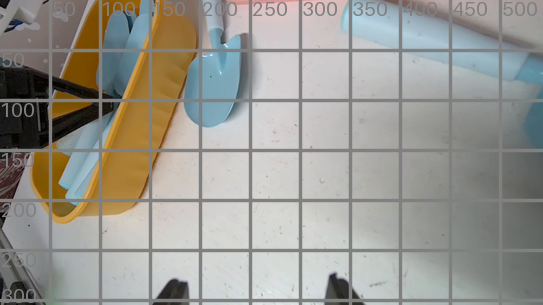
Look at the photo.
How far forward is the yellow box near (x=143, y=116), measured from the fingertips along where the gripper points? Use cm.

20.3

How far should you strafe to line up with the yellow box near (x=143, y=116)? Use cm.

11.1 left

